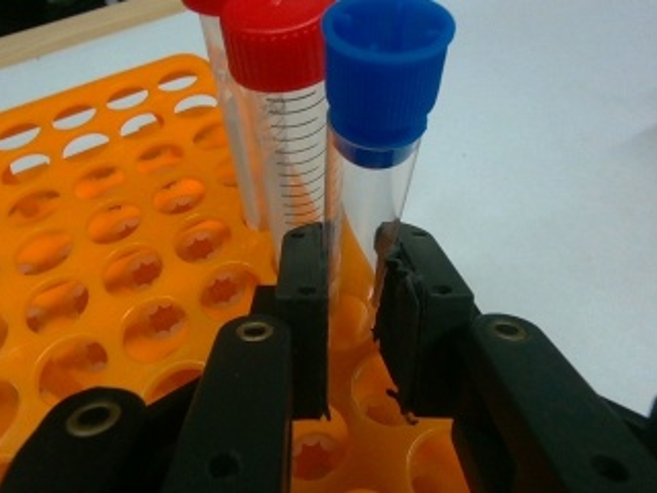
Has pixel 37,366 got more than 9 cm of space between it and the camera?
Yep.
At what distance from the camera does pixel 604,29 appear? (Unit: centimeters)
Around 29.3 cm.
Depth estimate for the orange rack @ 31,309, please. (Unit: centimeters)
Maybe 12.5 cm.
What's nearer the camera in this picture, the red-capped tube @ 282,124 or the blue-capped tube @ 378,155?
The blue-capped tube is closer.
